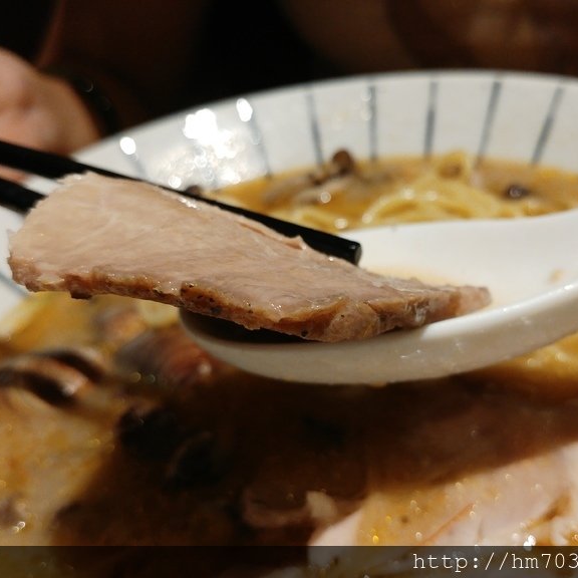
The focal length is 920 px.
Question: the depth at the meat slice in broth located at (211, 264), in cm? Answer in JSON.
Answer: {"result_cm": 14.2}

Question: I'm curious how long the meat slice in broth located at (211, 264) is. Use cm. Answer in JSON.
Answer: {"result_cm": 7.3}

